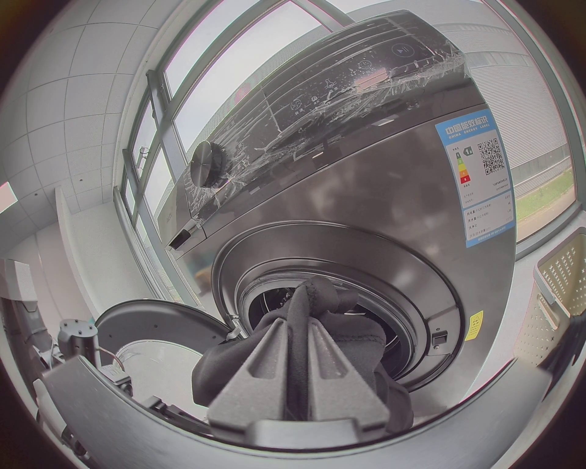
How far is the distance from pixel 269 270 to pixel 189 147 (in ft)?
4.844

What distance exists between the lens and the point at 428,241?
0.375ft

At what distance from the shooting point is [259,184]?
0.160 m

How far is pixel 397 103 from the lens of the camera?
8.5cm

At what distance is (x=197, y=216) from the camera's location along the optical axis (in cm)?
22.0

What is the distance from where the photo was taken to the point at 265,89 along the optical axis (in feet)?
0.417

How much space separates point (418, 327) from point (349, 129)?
0.237 m

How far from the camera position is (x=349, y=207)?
0.135 meters

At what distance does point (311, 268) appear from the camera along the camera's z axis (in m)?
0.186

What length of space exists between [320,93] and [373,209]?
0.355 ft

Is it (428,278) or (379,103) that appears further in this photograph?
(428,278)

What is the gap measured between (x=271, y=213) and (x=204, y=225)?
129 millimetres

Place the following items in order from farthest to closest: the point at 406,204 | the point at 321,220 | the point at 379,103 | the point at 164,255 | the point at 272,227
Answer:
the point at 164,255 → the point at 272,227 → the point at 321,220 → the point at 406,204 → the point at 379,103

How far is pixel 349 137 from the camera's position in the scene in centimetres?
11.1

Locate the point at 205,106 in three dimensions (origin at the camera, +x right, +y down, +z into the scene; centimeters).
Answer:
(-67.5, -97.6, 91.0)

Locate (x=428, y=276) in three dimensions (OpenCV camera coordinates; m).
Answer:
(0.134, 0.043, 0.126)

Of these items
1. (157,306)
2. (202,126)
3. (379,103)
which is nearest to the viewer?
(379,103)

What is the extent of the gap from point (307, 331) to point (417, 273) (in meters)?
0.129

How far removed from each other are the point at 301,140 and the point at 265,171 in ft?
0.153

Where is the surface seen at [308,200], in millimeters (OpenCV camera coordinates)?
(14, -31, 148)

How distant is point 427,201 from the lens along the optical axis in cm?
10.5

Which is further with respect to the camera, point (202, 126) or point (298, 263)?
point (202, 126)
